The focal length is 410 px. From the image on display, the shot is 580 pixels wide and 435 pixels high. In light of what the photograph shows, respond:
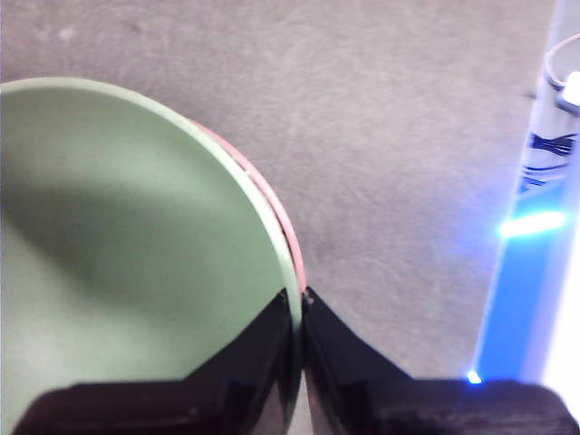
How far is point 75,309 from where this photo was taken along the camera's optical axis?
16.4 cm

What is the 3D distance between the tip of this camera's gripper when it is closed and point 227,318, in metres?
0.035

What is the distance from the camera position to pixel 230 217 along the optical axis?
144 millimetres

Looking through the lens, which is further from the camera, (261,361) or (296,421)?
(296,421)

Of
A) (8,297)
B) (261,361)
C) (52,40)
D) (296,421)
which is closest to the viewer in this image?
(261,361)

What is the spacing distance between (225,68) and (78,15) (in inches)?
4.08

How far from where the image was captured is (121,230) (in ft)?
0.520

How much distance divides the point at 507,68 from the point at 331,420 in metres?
0.258

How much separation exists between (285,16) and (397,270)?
177mm

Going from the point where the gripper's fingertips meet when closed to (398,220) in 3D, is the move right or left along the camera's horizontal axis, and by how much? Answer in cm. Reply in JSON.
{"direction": "right", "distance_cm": 6.3}

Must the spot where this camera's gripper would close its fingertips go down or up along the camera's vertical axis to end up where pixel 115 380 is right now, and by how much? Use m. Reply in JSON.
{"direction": "down", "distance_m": 0.036}

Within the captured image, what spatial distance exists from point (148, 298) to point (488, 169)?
211mm

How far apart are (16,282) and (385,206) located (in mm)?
193

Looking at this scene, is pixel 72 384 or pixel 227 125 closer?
pixel 72 384

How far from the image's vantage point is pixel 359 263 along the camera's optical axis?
0.839 ft

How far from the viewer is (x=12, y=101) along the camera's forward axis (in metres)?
0.119

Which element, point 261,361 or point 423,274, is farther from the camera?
point 423,274

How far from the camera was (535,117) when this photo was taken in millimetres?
256

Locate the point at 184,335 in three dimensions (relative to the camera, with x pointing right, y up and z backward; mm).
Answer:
(-44, -46, -162)

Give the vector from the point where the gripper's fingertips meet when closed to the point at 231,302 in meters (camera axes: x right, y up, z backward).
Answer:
(-0.024, -0.004, -0.020)

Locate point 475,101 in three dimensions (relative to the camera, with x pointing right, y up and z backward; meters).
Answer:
(0.112, 0.073, -0.261)

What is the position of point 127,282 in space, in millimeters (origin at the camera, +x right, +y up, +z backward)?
(-67, -25, -164)

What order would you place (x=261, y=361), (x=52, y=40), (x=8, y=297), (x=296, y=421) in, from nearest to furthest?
(x=261, y=361) → (x=8, y=297) → (x=296, y=421) → (x=52, y=40)

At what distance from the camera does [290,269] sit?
0.111m

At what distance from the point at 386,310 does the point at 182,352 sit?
136 mm

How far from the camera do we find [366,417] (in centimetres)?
5.6

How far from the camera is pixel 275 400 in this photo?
9.6 centimetres
